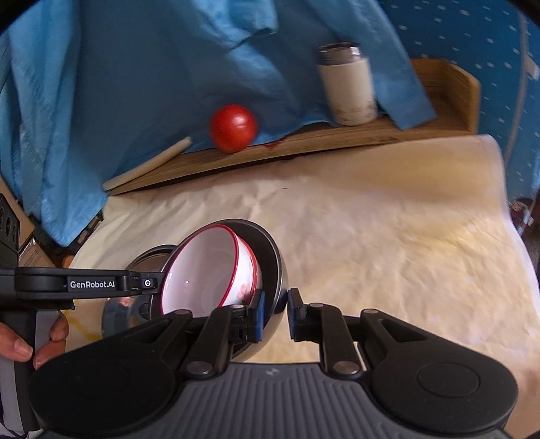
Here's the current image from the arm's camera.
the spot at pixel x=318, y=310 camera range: 0.099 m
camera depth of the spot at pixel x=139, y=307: 0.312 m
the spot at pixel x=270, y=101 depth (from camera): 0.351 m
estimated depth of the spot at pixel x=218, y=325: 0.080 m
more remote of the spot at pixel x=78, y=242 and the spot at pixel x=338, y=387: The spot at pixel x=78, y=242
